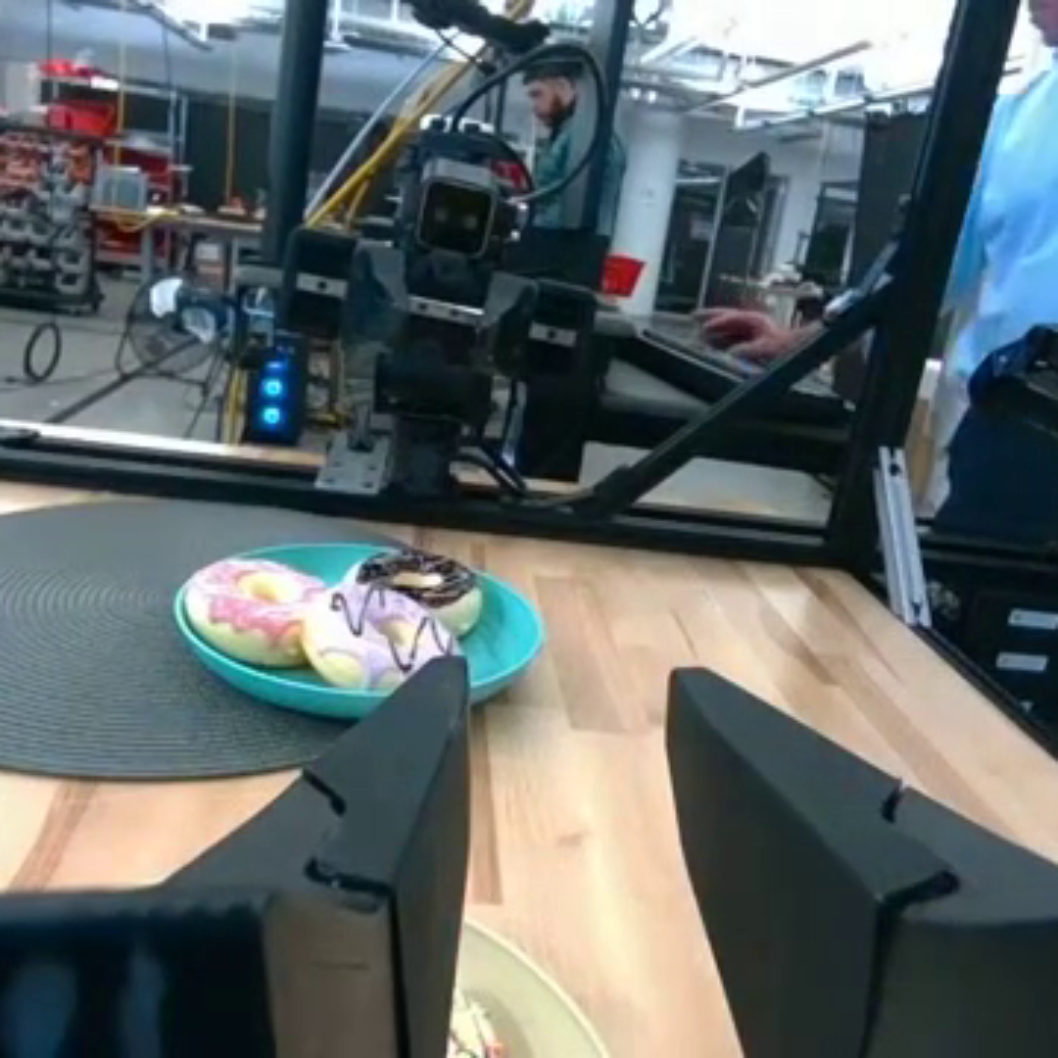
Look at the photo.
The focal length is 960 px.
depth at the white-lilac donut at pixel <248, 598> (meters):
0.458
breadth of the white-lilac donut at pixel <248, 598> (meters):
0.060
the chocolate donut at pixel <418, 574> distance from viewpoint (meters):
0.491
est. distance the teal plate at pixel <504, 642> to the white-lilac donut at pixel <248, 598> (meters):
0.127
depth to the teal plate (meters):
0.481
